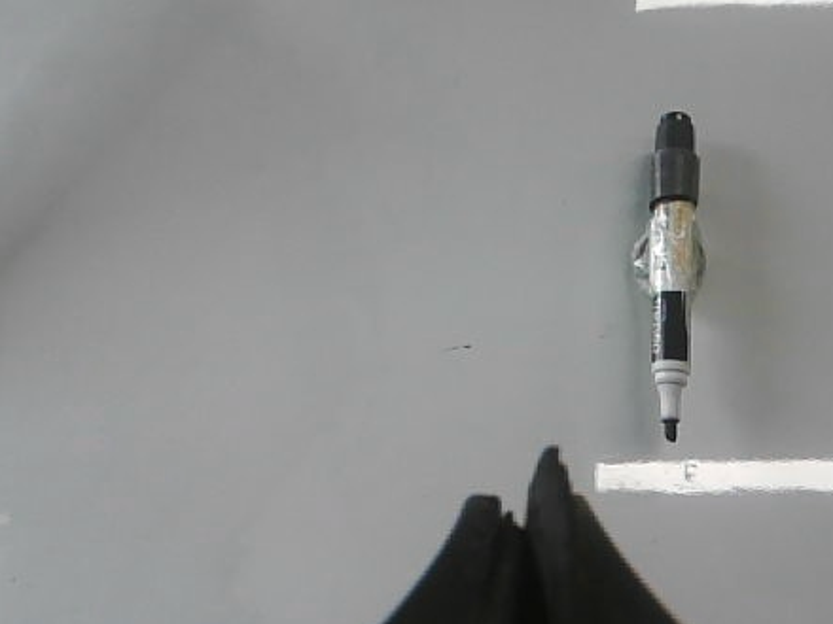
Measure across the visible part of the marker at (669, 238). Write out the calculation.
Actual size: about 13.6 cm
Endpoints: (669, 114), (669, 439)
Apparent size = 439 - 114 = 325 px
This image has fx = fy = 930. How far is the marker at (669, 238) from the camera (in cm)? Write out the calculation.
Distance = focal length * actual size / apparent size = 930 * 13.6 / 325 = 38.9 cm
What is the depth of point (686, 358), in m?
0.355
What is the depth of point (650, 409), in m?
0.378
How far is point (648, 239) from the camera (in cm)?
37.8
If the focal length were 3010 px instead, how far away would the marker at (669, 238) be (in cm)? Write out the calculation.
Distance = focal length * actual size / apparent size = 3010 * 13.6 / 325 = 126.0 cm
